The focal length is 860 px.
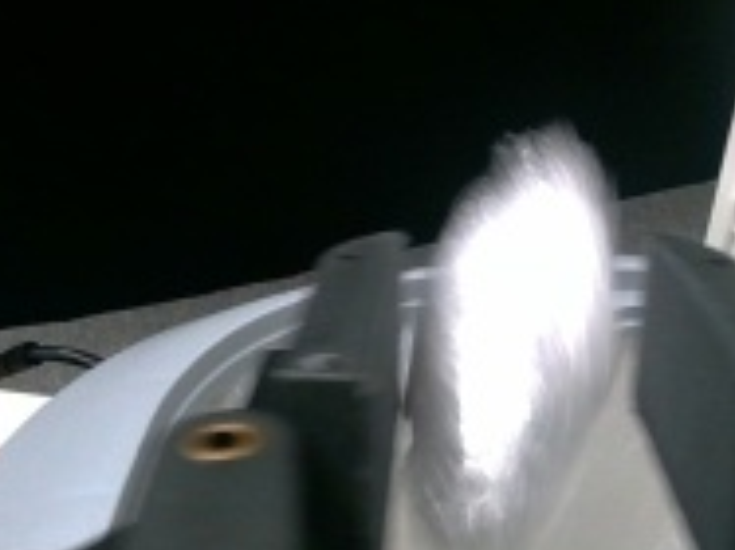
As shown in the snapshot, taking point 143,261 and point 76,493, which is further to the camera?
point 143,261

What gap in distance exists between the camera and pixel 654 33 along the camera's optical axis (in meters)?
1.060

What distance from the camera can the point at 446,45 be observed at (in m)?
1.039

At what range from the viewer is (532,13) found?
1023 mm

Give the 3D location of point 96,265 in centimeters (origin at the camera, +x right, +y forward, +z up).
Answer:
(-37.6, 122.9, 1.5)

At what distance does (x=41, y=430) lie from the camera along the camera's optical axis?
0.610 feet

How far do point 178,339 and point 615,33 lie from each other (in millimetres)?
977

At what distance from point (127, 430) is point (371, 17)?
89.9 cm

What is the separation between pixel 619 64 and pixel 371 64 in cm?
32.4

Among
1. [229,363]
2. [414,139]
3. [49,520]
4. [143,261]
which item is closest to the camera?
[49,520]

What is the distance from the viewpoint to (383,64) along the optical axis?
1047mm

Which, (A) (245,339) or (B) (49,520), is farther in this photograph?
(A) (245,339)

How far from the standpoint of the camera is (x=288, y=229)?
1.197 metres

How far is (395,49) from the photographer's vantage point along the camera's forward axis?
1.036 meters

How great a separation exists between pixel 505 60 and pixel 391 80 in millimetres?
146

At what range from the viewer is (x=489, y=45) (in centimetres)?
104.4

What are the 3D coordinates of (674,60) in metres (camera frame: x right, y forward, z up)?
(0.406, 1.089, 0.283)

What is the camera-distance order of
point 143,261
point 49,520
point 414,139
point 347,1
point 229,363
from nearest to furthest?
point 49,520 < point 229,363 < point 347,1 < point 414,139 < point 143,261

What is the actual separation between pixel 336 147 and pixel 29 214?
419 millimetres

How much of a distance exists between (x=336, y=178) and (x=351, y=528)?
1.083m

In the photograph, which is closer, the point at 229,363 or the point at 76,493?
the point at 76,493

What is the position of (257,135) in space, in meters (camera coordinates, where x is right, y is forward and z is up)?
(-0.138, 1.102, 0.179)

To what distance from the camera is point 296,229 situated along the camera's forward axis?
1.198 metres
